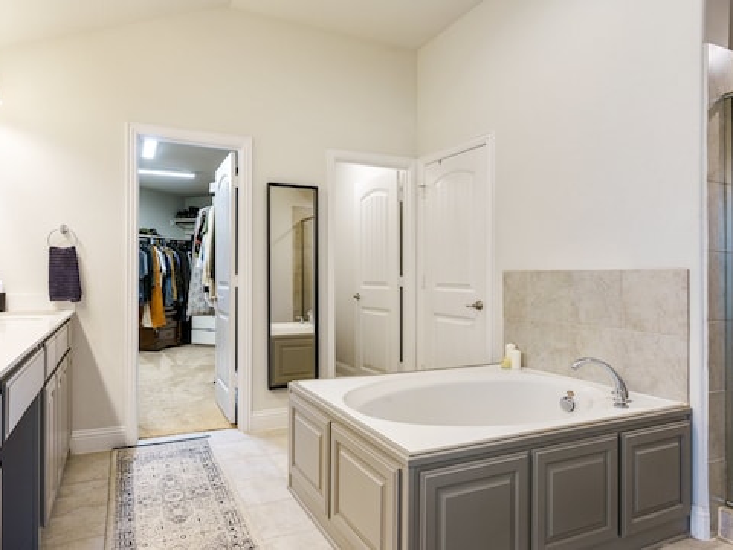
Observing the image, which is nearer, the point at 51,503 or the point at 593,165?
the point at 51,503

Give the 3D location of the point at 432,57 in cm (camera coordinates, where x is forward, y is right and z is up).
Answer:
(379, 51, 173)

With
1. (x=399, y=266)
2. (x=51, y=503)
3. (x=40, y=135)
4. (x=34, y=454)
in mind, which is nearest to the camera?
(x=34, y=454)

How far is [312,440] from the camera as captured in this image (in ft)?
7.01

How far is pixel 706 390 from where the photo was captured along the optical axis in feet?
7.10

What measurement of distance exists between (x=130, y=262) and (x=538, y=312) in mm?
2542

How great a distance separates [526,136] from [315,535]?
2.48 meters

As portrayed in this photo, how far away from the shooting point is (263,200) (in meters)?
3.33

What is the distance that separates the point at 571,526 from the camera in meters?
1.85

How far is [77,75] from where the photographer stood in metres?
2.76

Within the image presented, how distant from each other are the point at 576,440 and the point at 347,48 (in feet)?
10.4

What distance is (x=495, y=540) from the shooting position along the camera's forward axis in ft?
5.43

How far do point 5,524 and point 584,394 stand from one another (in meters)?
2.49

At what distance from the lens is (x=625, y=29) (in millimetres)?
2433

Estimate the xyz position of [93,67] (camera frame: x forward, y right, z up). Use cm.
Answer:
(281, -173, 131)

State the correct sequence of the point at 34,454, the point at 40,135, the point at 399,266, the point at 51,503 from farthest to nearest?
the point at 399,266, the point at 40,135, the point at 51,503, the point at 34,454

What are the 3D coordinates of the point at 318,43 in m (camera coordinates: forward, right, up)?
(3.57, -0.38, 1.78)

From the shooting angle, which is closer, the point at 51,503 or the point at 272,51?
the point at 51,503

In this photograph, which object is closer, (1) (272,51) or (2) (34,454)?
(2) (34,454)

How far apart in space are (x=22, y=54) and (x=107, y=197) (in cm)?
95

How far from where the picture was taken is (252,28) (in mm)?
3319

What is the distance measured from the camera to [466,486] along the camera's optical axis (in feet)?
5.25

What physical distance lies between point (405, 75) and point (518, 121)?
1328 millimetres
